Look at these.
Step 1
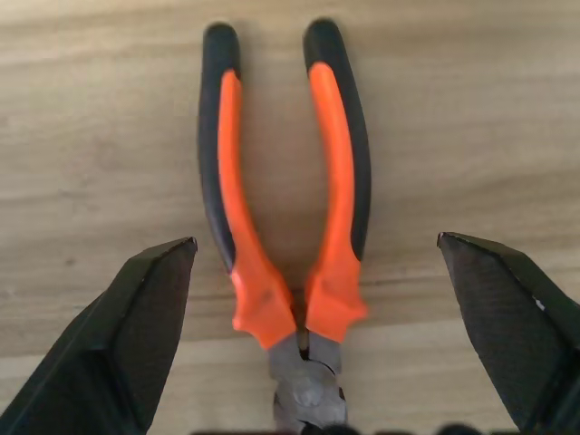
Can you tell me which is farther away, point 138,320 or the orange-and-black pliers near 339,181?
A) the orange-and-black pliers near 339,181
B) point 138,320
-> A) the orange-and-black pliers near 339,181
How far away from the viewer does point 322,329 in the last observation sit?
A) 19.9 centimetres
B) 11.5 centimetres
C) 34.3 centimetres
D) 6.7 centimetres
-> B) 11.5 centimetres
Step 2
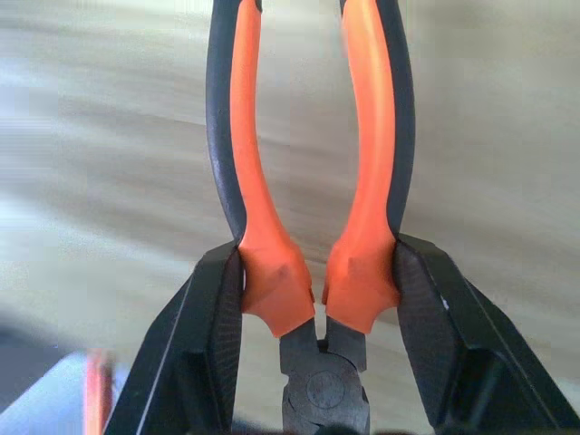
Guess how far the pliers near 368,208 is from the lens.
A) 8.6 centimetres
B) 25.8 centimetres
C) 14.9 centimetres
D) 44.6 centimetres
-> A) 8.6 centimetres
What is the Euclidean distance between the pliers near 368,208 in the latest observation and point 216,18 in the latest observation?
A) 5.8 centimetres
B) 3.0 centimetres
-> A) 5.8 centimetres
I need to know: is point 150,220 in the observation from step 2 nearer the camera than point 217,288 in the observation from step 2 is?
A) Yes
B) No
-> B) No
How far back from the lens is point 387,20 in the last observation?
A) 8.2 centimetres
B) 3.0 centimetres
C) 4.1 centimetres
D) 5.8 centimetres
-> A) 8.2 centimetres
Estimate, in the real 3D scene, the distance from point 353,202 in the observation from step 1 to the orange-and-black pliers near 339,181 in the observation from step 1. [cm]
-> 0.8 centimetres.
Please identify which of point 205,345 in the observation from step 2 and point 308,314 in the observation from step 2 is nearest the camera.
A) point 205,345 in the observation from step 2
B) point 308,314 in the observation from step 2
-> A) point 205,345 in the observation from step 2
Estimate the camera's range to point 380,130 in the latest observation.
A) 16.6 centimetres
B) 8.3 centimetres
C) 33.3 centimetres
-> B) 8.3 centimetres
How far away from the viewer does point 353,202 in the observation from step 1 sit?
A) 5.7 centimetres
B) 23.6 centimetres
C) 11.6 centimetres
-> C) 11.6 centimetres
